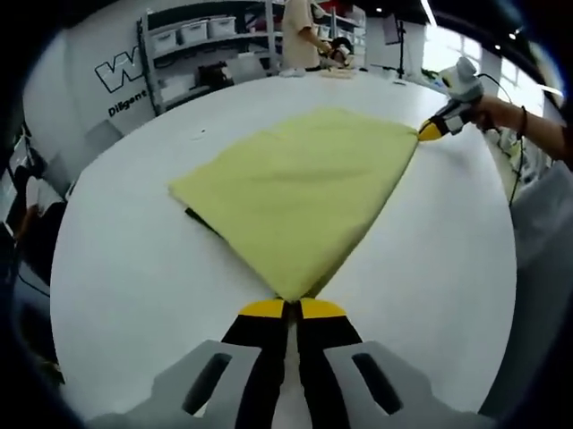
viewer distance to the point at column 272, row 180 ... 8 inches
camera depth of the point at column 209, row 330 ... 4 inches
the point at column 192, row 72 z-depth ... 67 inches
distance camera to the point at column 406, row 147 ... 10 inches
depth of the point at column 404, row 83 ... 36 inches
camera-to-point at column 242, row 228 distance ... 6 inches
distance from camera to the point at column 322, row 161 ... 9 inches
the point at column 192, row 72 to the point at column 272, row 180 straight line ... 105 inches
